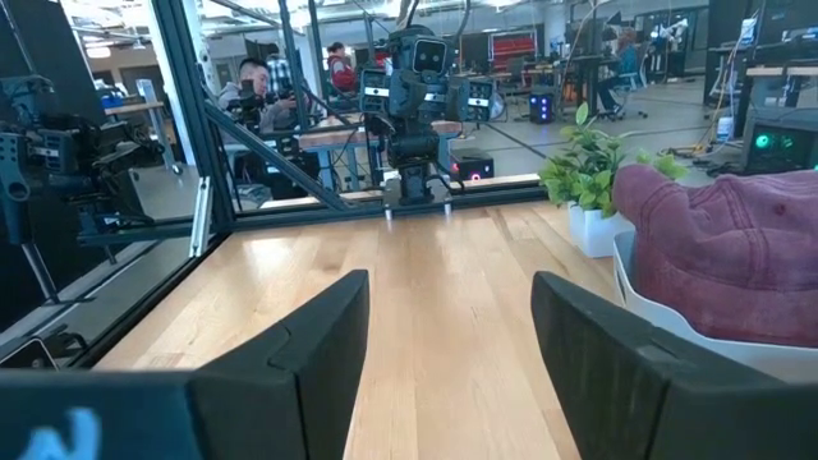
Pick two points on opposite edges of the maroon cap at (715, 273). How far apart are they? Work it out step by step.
Physical size ≈ 11.7 cm
Opposite edges: (713, 337), (719, 177)
Size in pixels = √((719 − 713)² + (337 − 177)²) = 160 px
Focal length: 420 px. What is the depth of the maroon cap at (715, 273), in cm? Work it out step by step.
Distance from the camera = focal length × physical size / size in pixels = 420 × 11.7 / 160 = 30.7 cm
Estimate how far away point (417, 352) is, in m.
0.387
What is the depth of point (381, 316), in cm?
45.1
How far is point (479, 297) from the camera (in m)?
0.467
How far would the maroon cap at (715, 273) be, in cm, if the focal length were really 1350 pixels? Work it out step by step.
Distance from the camera = focal length × physical size / size in pixels = 1350 × 11.7 / 160 = 98.7 cm
